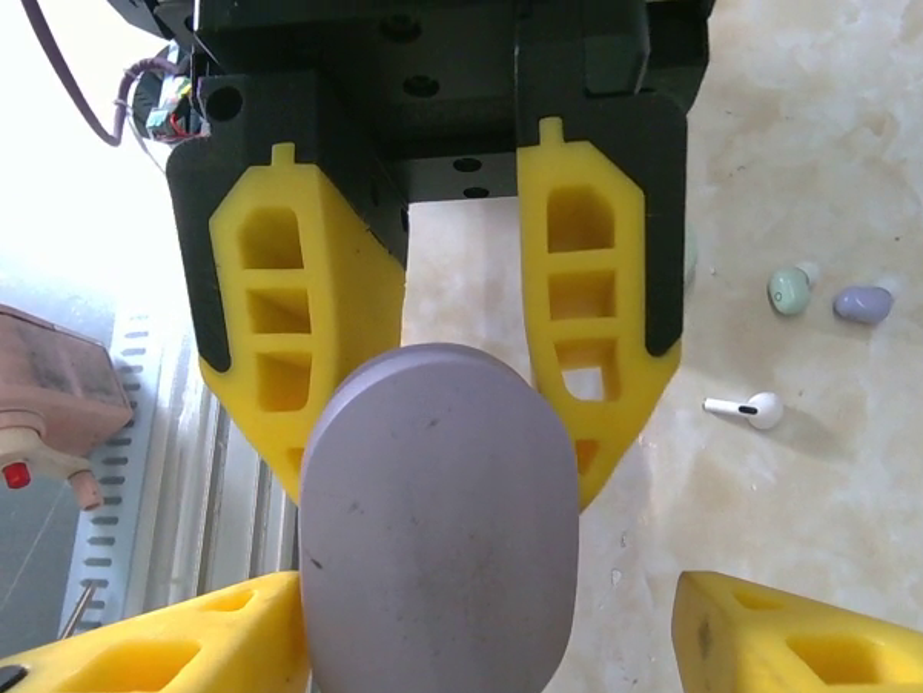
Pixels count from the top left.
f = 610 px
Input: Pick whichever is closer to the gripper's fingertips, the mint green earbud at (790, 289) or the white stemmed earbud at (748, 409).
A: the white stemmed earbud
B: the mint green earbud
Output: A
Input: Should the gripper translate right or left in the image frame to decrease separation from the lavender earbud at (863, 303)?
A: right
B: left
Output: A
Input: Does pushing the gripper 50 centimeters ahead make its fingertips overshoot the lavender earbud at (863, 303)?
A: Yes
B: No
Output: A
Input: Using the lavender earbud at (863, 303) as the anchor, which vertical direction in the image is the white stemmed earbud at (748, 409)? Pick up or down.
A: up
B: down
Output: B
